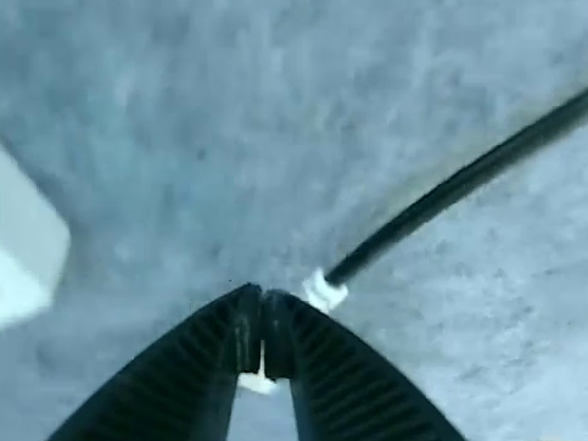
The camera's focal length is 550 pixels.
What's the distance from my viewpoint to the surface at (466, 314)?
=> About 151 millimetres
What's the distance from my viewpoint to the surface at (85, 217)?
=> About 114 millimetres
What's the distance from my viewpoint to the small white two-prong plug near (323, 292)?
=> About 137 millimetres
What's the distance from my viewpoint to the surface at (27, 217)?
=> About 102 millimetres
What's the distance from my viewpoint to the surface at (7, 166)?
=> About 101 millimetres
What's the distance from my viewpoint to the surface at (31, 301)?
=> About 100 millimetres
